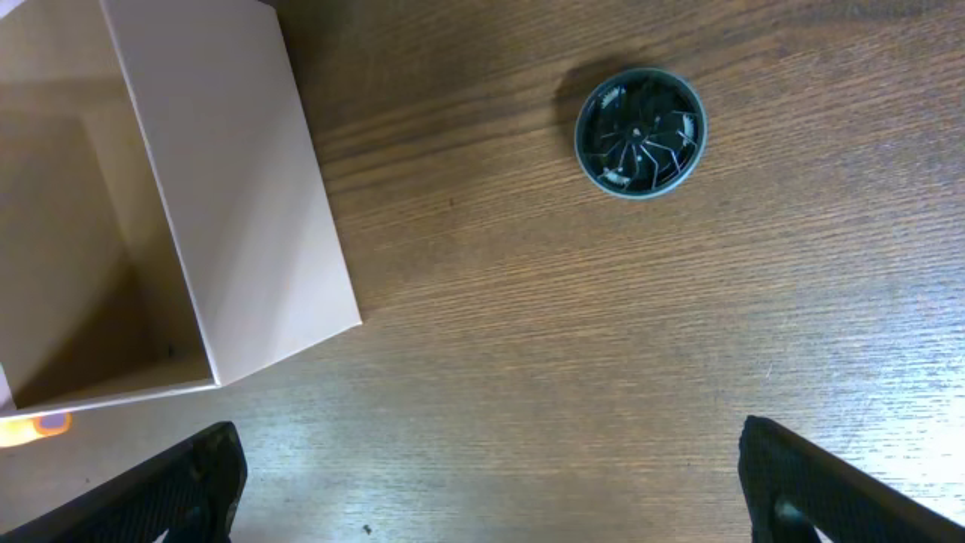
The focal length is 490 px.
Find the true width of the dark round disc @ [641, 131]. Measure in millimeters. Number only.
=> 52
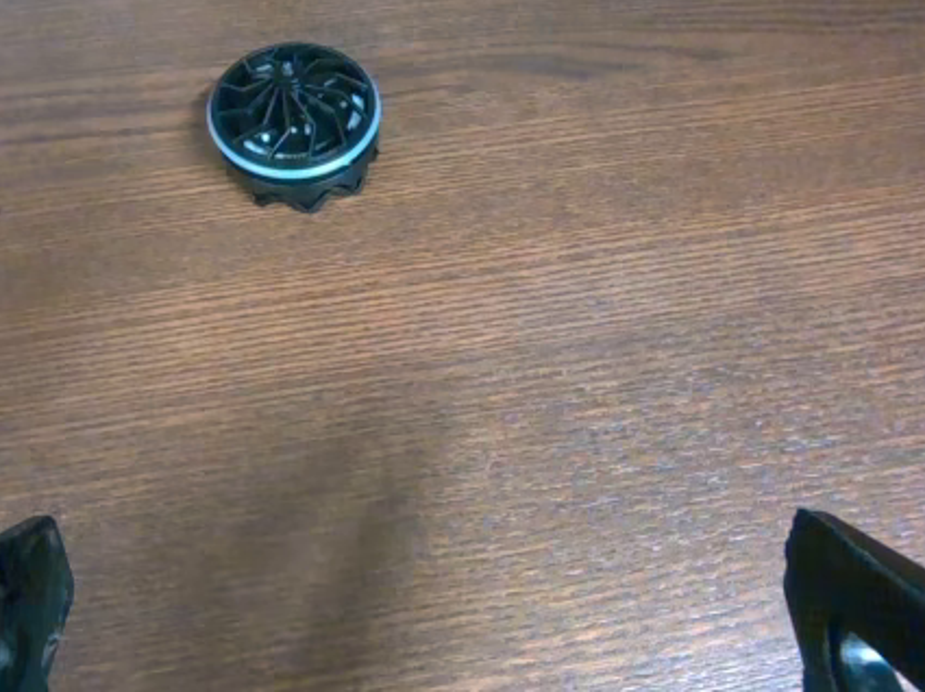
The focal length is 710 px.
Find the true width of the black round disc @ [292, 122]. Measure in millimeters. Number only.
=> 54
